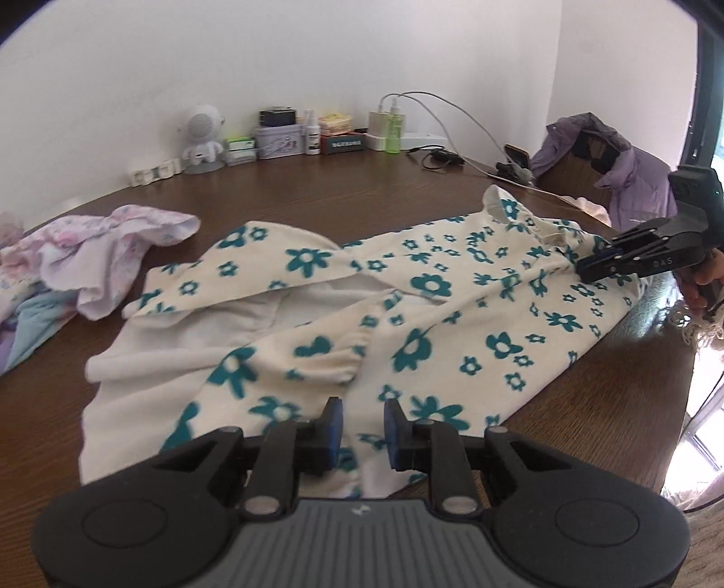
Query: hey which is further back, the spot @ (x=317, y=199) or the purple jacket @ (x=634, y=181)
Result: purple jacket
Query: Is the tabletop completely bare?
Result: No, there are fabrics and several small items on it.
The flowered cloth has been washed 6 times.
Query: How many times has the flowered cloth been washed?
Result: The flowered cloth has been washed 6 times.
Query: i need the depth for the white figurine @ (x=204, y=136)
Measure in inches. Digits only.
Result: 18.9
Query: What is the distance between the camera and the green bottle @ (x=395, y=129)? Measure in inches. Digits only.
Result: 24.5
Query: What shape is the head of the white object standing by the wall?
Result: Its head is round.
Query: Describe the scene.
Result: A cream cloth with green flowers lies crumpled across a brown table, with a black gripper in the foreground and another holding the cloth at the right. Other fabric sits on the left, and small boxes, bottles and cables are gathered along the back near a white wall. A purple garment hangs over a chair at the far right.
